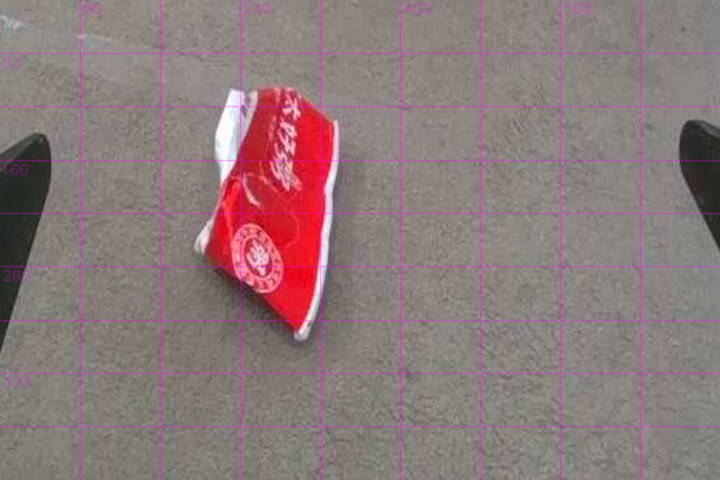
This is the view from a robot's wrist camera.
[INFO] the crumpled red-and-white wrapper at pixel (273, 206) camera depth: 54 cm
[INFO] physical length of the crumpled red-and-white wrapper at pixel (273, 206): 15 cm
